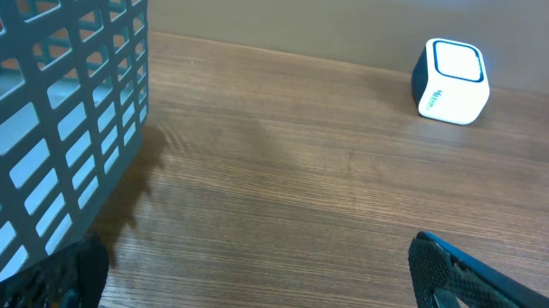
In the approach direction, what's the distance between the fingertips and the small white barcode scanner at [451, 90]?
I'd say 34.7 centimeters.
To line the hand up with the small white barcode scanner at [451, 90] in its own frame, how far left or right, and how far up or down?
Shift 27.9 centimeters to the right and 4.2 centimeters down.
